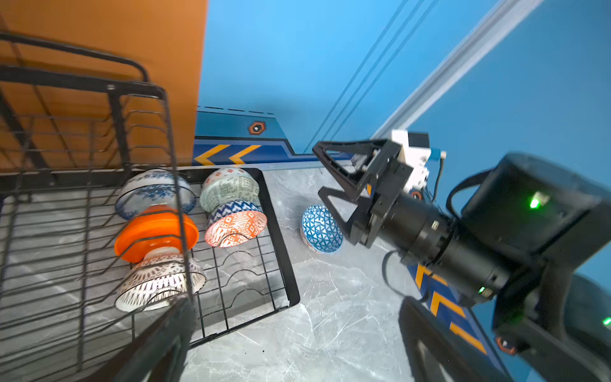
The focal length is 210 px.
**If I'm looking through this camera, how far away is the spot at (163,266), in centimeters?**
28.8

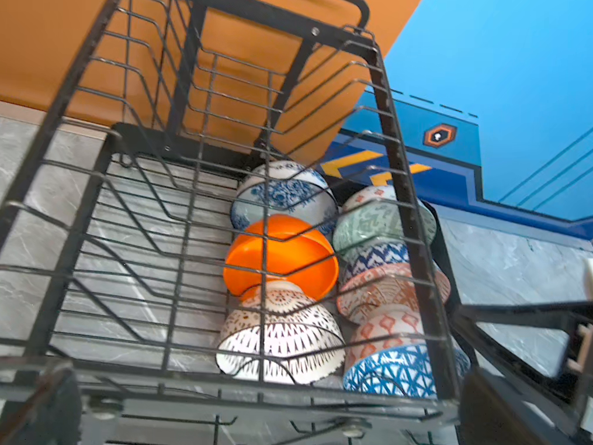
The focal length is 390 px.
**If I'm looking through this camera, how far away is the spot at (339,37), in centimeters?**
31.7

